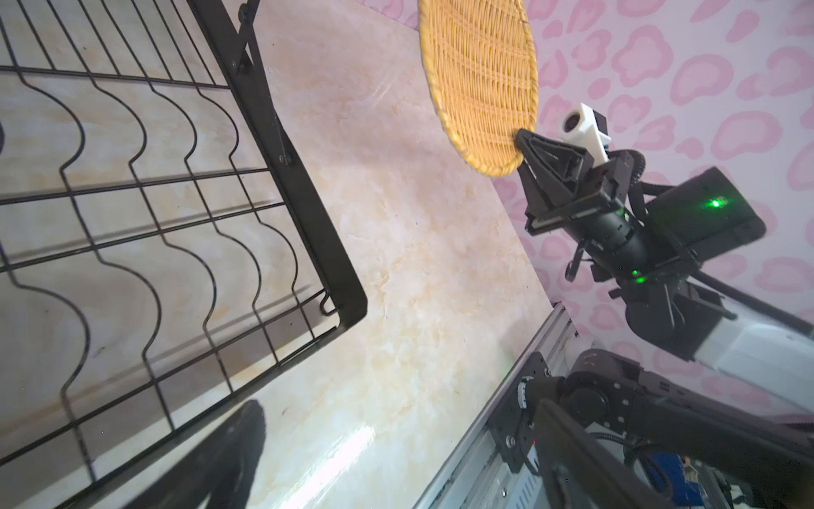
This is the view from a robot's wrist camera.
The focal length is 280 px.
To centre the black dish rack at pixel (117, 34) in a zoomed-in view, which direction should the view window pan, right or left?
left
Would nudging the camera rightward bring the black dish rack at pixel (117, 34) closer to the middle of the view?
no
